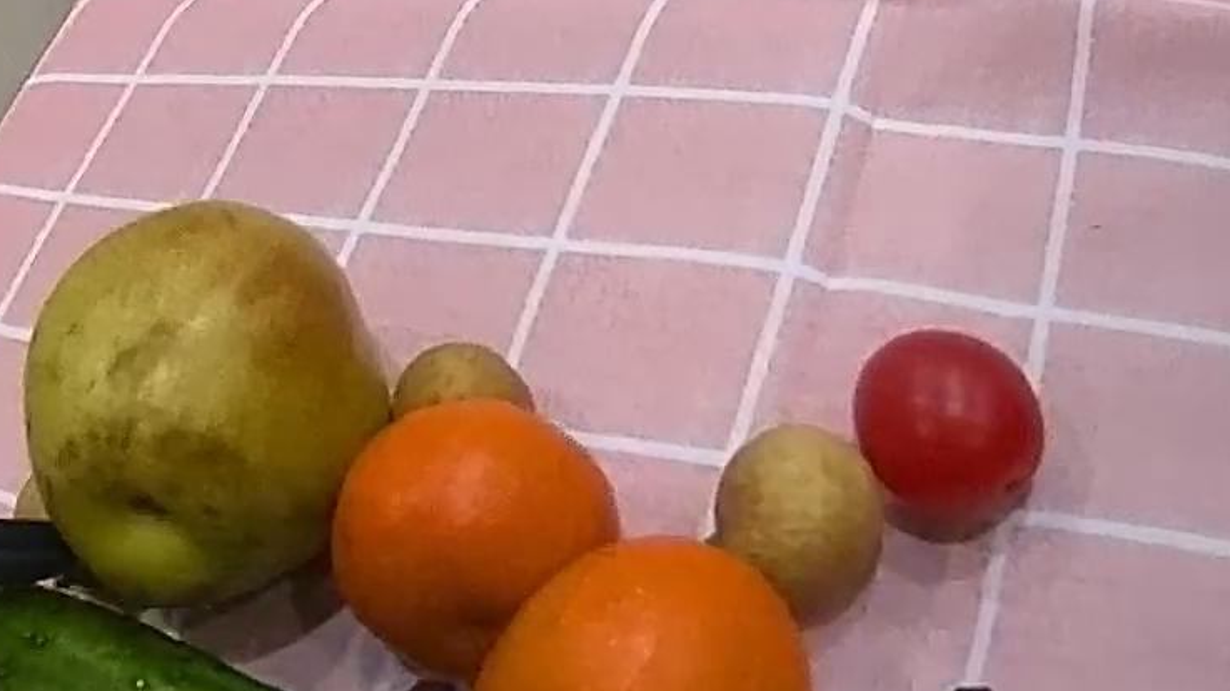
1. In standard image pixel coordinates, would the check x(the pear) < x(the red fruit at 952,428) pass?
Yes.
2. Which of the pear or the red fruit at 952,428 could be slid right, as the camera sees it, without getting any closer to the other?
The red fruit.
